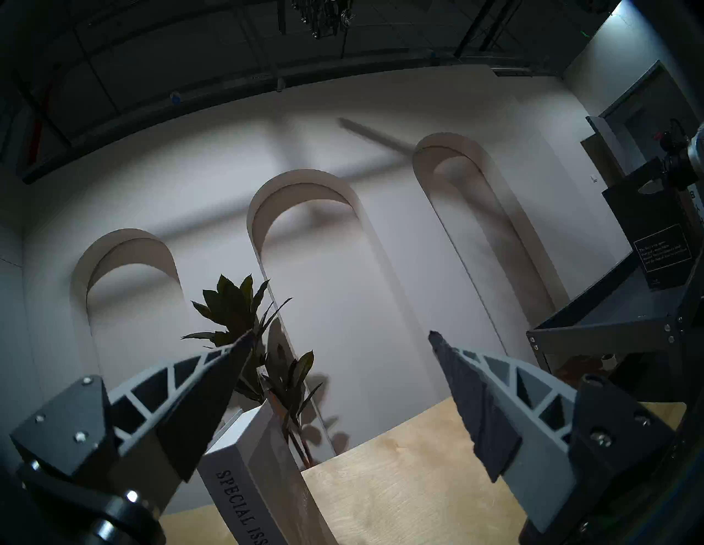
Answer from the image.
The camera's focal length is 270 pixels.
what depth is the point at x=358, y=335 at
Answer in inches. The camera is separated from the point at x=358, y=335 by 71.4 inches.
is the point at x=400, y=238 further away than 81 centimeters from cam yes
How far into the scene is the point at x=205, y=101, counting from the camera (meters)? From the viewpoint of this photo, the point at x=205, y=101 is 1.937 meters away.
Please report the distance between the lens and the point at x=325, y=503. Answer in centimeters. From the lens, the point at x=325, y=503 is about 47.4 centimeters away.
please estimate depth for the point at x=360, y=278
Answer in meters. The point at x=360, y=278 appears at a camera distance of 1.917 meters.
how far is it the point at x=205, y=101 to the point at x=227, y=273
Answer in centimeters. The Euclidean distance from the point at x=205, y=101 to the point at x=227, y=273 measures 146.4 centimeters.
